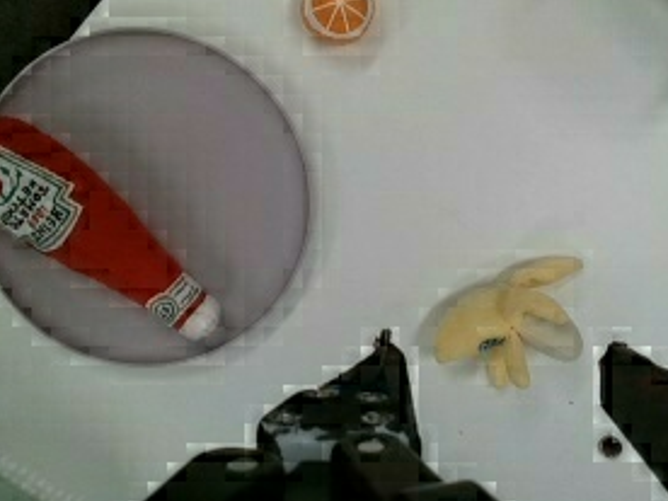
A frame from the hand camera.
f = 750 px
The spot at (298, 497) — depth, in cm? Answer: About 11 cm.
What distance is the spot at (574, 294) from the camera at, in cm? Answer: About 56 cm.
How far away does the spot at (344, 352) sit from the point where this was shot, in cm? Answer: About 57 cm.
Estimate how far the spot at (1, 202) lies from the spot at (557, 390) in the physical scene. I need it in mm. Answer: About 415 mm.
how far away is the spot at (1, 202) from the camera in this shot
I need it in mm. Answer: About 485 mm.
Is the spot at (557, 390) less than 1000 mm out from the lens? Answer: Yes.
